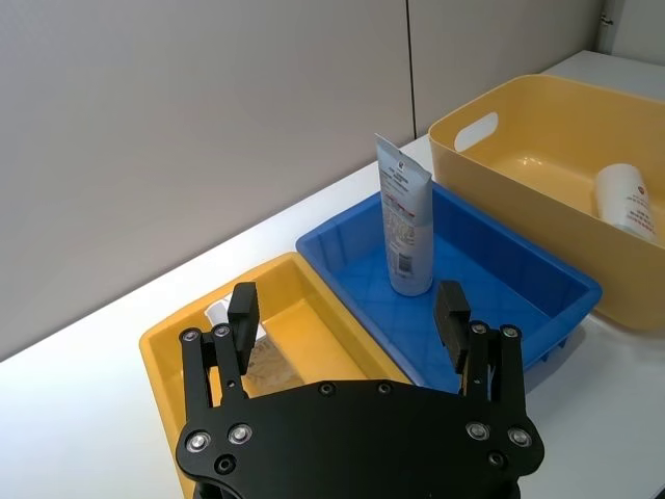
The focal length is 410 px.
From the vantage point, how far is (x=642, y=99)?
47.7cm

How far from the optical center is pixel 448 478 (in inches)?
3.99

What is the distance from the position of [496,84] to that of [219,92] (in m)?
0.586

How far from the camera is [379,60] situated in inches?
23.53

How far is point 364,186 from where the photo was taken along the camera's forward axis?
0.642 meters

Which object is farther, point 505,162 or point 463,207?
point 505,162

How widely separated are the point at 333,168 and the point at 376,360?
0.373 meters

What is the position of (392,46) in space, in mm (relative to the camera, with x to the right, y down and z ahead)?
(89, -299, 597)

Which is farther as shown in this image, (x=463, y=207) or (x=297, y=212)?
(x=297, y=212)

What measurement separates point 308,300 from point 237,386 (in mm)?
324

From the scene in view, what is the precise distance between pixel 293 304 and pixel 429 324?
0.500 ft

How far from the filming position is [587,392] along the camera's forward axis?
37.2cm

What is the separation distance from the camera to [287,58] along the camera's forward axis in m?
0.502

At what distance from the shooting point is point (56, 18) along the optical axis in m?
0.352

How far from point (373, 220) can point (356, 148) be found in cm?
21.3

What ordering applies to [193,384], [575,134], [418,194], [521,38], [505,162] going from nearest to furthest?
[193,384]
[418,194]
[575,134]
[505,162]
[521,38]

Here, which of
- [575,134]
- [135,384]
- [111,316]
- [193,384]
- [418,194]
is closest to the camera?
[193,384]

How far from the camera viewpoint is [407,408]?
11.9cm

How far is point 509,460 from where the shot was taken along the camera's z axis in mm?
106

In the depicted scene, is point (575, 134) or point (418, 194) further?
point (575, 134)

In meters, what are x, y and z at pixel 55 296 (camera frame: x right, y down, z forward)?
(-0.325, 0.055, 0.476)

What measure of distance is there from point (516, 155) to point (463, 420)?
0.619 m

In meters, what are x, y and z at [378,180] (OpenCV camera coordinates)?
(0.074, -0.110, 0.649)
